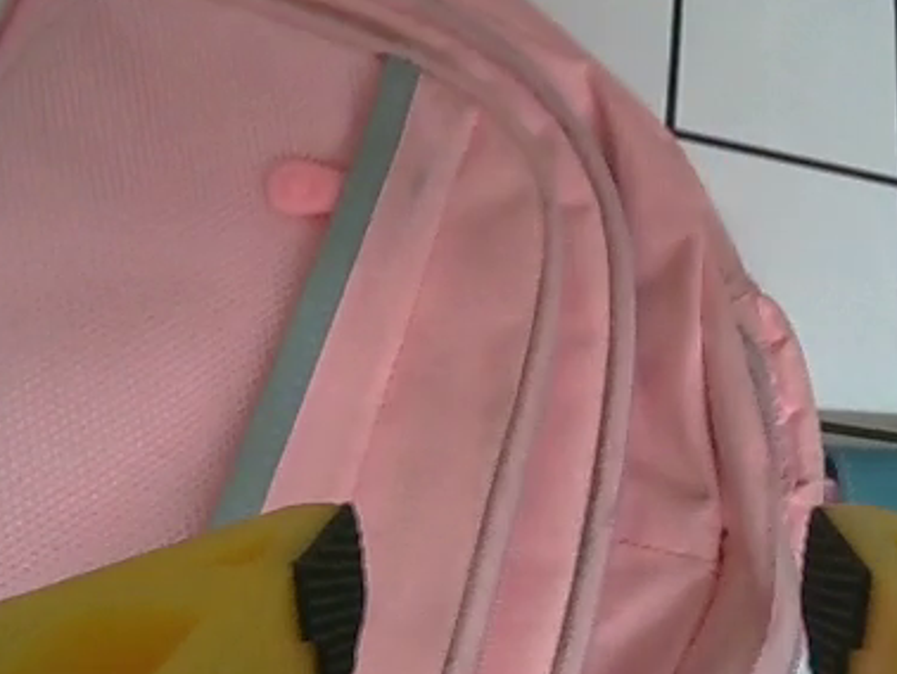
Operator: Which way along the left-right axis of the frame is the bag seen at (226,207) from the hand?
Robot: Left.
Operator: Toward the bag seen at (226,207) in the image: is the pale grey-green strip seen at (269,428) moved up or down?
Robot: Up.
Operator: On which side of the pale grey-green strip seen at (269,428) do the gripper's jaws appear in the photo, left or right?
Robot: Right.
